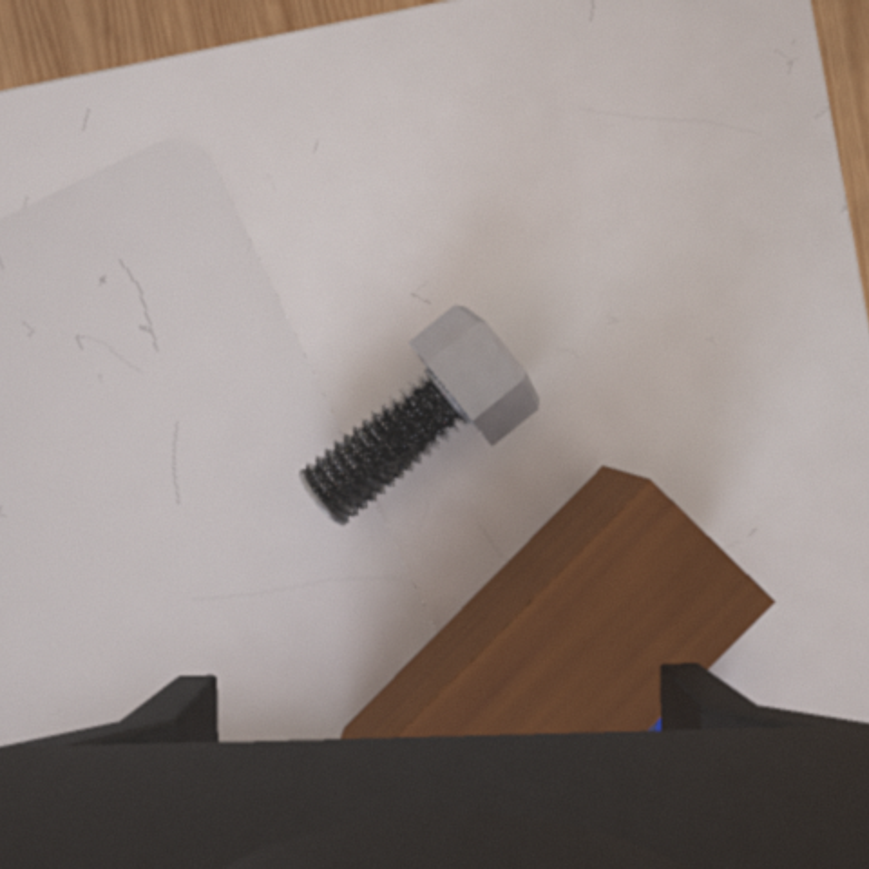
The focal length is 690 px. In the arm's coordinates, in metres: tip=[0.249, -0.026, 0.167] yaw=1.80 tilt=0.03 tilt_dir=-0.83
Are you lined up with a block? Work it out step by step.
Block: pixel (576, 625)
Going straight down, the gripper lands at: (445, 617)
Gap right in the picture ≈ 0.031 m
Gap up in the picture ≈ 0.012 m
Picture right, in the arm's axes = (cos(yaw), sin(yaw)) = (cos(1.80), sin(1.80)) = (-0.227, 0.974)
Picture up, in the arm's axes = (-sin(yaw), cos(yaw)) = (-0.974, -0.227)
Move = gap right * picture right + gap up * picture up = 0.031 * (-0.227, 0.974) + 0.012 * (-0.974, -0.227) = (-0.019, 0.027) m
Goal = tip + move = (0.249, -0.026) + (-0.019, 0.027) = (0.230, 0.001) m
Length of the move = sqrt((-0.019)^2 + 0.027^2) = 0.033 m
Lined up (within 0.02 m)? 0.033 >= 0.02, so no
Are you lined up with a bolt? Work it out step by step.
Bolt: pixel (406, 429)
Going straight down, the gripper lands at: (445, 617)
Gap right in the picture ≈ -0.009 m
Gap up in the picture ≈ 0.055 m
Picture right, in the arm's axes = (cos(yaw), sin(yaw)) = (cos(1.80), sin(1.80)) = (-0.227, 0.974)
Picture up, in the arm's axes = (-sin(yaw), cos(yaw)) = (-0.974, -0.227)
Move = gap right * picture right + gap up * picture up = -0.009 * (-0.227, 0.974) + 0.055 * (-0.974, -0.227) = (-0.052, -0.021) m
Goal = tip + move = (0.249, -0.026) + (-0.052, -0.021) = (0.197, -0.047) m
Length of the move = sqrt((-0.052)^2 + (-0.021)^2) = 0.056 m
Lined up (within 0.02 m)? 0.056 >= 0.02, so no
